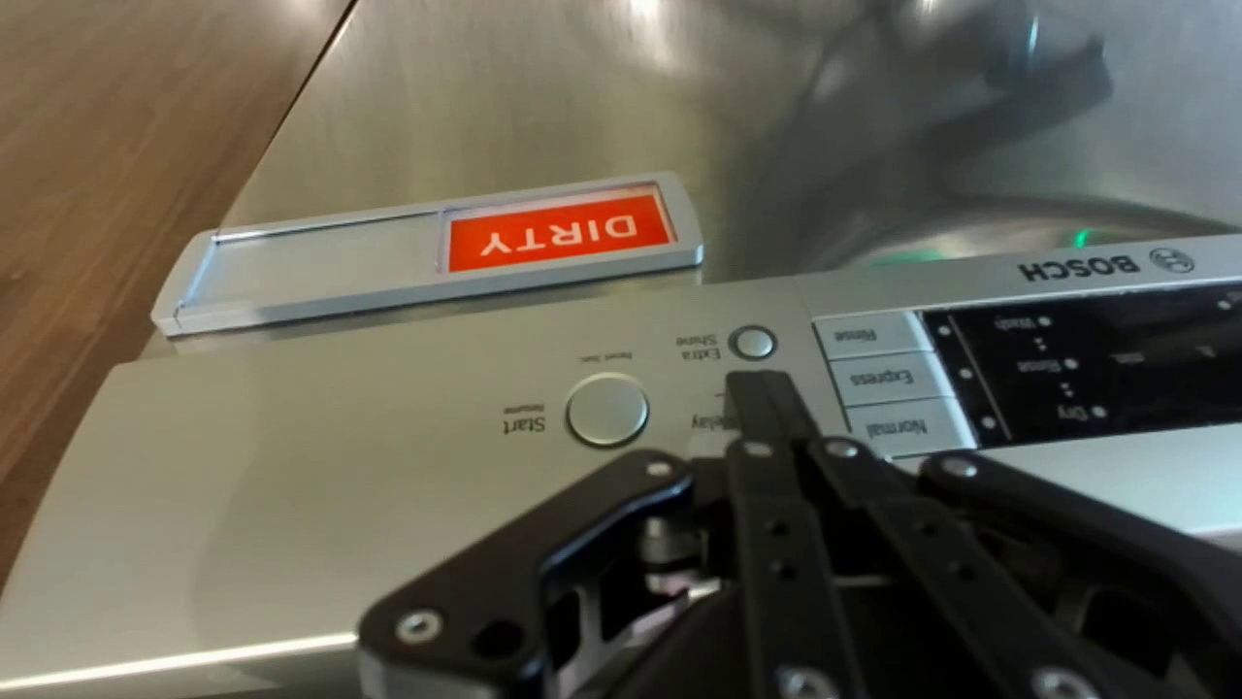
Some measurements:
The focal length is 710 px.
Sorting the large round Start button near [605, 414] and the dark display by pixel x in ascending order, which comes first, the dark display or the large round Start button near [605, 414]? Return JSON.
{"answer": "the large round Start button"}

Suppose the image is mirrored so that its left and right trade places. Is the dark display then on the left or right side? Return JSON.
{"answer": "left"}

